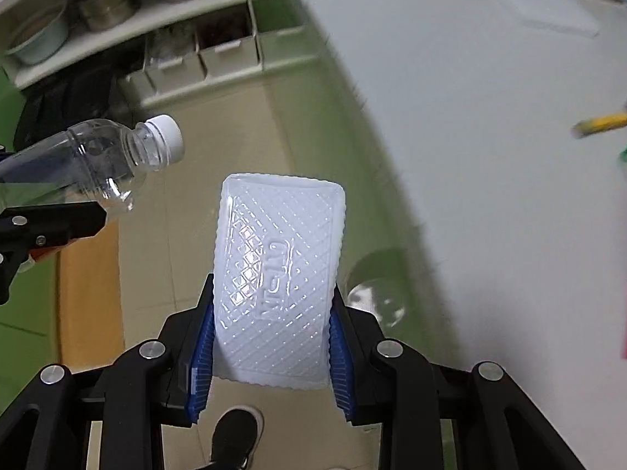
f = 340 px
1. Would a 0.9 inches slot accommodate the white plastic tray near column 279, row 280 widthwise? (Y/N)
N
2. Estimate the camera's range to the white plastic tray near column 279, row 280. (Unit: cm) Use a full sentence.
The white plastic tray near column 279, row 280 is at a depth of 9.7 centimeters.
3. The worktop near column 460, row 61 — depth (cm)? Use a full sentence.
The worktop near column 460, row 61 appears at a camera distance of 16.3 centimeters.
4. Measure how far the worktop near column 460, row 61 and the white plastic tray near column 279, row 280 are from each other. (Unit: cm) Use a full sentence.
In the real scene, the worktop near column 460, row 61 and the white plastic tray near column 279, row 280 are separated by 16.5 centimeters, point to point.
